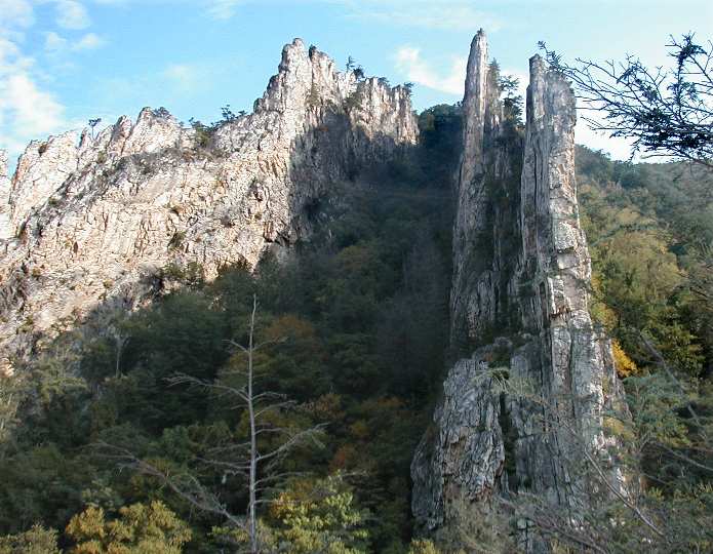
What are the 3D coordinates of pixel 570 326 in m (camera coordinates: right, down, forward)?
(5.39, 1.25, 19.77)

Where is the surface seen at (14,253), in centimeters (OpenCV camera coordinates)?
(-1569, -106, 3612)

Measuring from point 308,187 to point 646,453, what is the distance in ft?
122

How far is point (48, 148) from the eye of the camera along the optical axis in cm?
4081

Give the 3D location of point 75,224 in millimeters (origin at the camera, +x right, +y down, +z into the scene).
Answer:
(-13170, -2475, 36844)

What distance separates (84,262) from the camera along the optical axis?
3628 cm

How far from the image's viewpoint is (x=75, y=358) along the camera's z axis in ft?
103

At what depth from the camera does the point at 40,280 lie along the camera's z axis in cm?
3516

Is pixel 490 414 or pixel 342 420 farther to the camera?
pixel 342 420

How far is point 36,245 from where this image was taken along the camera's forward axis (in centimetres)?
3641

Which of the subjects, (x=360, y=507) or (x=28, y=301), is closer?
(x=360, y=507)

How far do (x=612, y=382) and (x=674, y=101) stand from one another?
1312cm

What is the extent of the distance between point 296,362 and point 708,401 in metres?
22.7

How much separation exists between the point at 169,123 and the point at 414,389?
2324cm

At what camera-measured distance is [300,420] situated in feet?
78.2

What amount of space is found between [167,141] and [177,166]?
2.78 m

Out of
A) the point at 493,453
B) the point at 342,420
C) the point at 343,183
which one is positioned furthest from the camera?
the point at 343,183

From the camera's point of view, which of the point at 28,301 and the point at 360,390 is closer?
the point at 360,390

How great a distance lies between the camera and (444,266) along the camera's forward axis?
1395 inches

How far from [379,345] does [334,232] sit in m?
14.1

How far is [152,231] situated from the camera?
37.9 meters

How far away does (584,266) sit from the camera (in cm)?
2180

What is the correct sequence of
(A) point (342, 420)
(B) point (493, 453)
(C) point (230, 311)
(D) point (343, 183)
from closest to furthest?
(B) point (493, 453) → (A) point (342, 420) → (C) point (230, 311) → (D) point (343, 183)
